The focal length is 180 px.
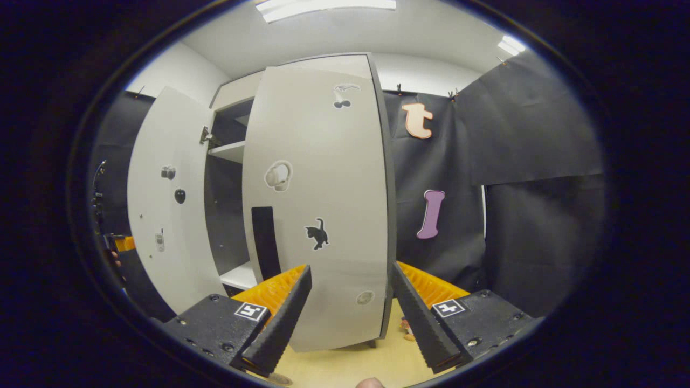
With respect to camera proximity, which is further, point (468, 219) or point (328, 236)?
point (468, 219)

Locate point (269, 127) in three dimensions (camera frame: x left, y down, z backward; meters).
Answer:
(0.160, -0.170, -0.312)

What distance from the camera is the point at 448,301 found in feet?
0.22

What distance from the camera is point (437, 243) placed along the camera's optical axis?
31.89 inches

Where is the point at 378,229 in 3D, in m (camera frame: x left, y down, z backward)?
(-0.063, 0.069, -0.316)

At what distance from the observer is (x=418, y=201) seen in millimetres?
804

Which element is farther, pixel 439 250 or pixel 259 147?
pixel 439 250

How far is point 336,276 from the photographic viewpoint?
0.31 meters

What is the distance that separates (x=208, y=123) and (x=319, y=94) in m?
0.33

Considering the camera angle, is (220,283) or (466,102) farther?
(466,102)

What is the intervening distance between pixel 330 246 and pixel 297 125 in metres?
0.28

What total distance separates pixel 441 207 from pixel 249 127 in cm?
90.1

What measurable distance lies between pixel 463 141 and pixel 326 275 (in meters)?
1.00

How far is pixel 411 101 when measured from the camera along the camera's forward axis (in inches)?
31.64

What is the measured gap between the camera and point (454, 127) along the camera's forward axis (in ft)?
2.57

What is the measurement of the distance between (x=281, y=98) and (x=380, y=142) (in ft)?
0.83

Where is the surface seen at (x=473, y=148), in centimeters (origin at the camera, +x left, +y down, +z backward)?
(-70.2, -30.8, -71.2)

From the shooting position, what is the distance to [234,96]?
0.34m

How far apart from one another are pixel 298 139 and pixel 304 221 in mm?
182

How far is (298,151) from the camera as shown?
1.024 feet

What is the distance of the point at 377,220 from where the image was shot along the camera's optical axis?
31.6 cm
